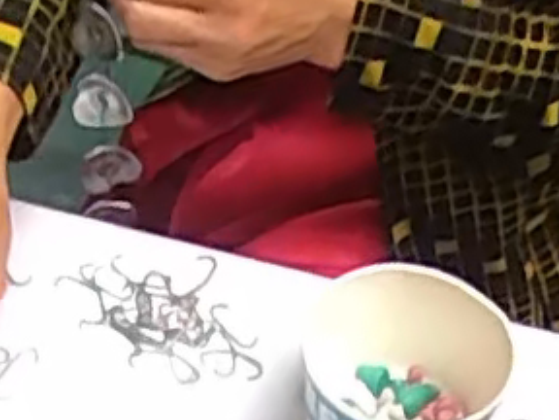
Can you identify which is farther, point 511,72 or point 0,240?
point 511,72

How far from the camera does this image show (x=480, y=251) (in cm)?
75.2

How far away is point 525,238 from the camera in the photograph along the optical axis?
0.760m

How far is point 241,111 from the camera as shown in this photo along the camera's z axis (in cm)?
79.3

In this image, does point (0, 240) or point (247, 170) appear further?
point (247, 170)

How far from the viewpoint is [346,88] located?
63.2 cm

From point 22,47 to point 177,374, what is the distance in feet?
0.596

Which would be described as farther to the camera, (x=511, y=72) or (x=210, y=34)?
(x=511, y=72)

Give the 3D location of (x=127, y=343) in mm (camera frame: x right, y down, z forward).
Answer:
(-78, 68, 588)

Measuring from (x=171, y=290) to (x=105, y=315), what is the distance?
4.0 cm

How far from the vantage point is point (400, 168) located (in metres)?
0.724

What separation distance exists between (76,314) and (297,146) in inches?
8.61

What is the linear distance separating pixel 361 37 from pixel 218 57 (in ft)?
0.272

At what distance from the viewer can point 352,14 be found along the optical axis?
606mm

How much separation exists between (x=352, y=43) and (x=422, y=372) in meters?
0.175

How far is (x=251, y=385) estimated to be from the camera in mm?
573

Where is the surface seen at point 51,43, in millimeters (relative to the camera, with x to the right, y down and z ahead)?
(-120, -87, 606)

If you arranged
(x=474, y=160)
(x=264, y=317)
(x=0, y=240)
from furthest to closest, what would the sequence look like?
1. (x=474, y=160)
2. (x=264, y=317)
3. (x=0, y=240)

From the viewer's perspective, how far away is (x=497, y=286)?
2.542 ft

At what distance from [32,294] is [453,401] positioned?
0.226 m

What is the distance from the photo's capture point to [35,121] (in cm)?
60.7

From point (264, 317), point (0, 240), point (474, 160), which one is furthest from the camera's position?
point (474, 160)

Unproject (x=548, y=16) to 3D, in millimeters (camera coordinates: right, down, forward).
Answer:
(144, -103, 621)
